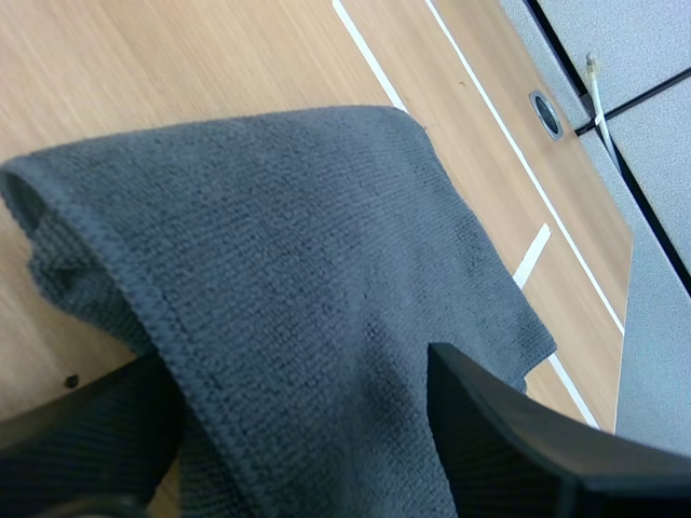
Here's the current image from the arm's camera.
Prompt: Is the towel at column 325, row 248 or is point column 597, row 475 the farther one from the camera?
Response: towel at column 325, row 248

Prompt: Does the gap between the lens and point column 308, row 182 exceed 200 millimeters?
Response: no

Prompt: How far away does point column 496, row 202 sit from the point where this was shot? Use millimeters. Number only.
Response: 314

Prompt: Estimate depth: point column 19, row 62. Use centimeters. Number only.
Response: 12.0

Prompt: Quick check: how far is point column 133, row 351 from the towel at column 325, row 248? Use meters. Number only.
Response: 0.058

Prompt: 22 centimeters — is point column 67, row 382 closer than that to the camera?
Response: yes

